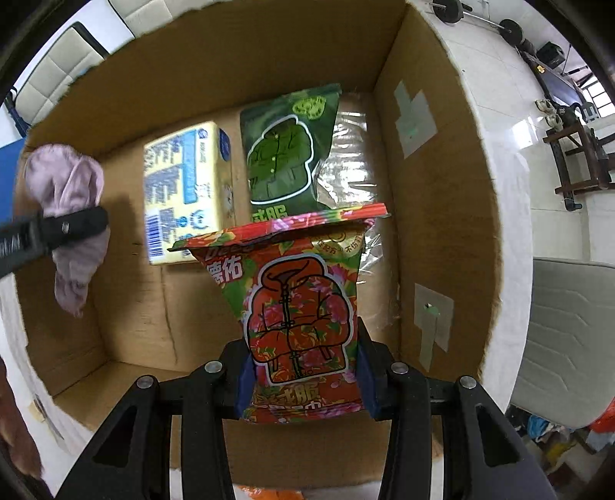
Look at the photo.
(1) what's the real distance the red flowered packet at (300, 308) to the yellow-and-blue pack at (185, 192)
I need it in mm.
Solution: The distance is about 104 mm.
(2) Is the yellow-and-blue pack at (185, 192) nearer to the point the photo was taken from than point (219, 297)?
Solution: Yep
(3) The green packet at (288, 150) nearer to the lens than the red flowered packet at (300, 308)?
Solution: Nope
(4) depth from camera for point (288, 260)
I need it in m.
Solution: 0.087 m.
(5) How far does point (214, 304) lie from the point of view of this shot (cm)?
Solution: Approximately 18.3 cm.
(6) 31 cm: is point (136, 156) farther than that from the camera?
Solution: Nope
